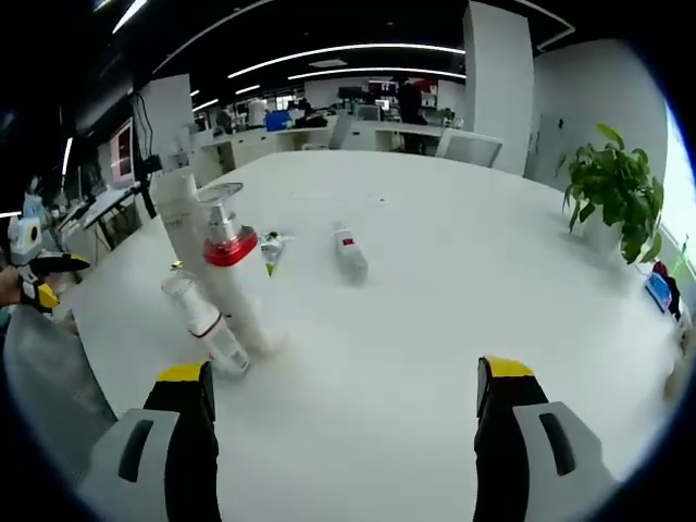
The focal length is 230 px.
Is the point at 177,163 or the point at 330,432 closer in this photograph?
the point at 330,432

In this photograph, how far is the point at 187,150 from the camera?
2.889m

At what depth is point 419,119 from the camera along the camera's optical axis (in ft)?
9.618

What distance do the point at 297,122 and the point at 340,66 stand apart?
3517 millimetres

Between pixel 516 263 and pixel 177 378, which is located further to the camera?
pixel 516 263

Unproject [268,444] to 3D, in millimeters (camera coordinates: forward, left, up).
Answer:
(143, 66, -157)

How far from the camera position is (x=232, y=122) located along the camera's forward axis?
12.540 ft

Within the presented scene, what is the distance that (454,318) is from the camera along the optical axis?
244 mm

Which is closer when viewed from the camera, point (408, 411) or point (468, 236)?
point (408, 411)

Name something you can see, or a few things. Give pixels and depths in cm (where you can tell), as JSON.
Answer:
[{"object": "small white bottle", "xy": [204, 322], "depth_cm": 14.2}, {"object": "leafy green plant", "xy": [618, 185]}]

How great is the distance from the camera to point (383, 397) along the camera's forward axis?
0.180 meters

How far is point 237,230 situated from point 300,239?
0.793 feet

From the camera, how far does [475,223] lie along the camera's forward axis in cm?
42.3

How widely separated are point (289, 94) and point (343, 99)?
1359 millimetres

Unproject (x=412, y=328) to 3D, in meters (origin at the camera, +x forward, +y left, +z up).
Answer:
(0.238, -0.075, -0.074)

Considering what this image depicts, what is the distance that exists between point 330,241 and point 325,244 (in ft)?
0.034

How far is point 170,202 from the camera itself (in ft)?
0.482

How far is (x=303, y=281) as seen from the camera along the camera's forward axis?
1.012ft
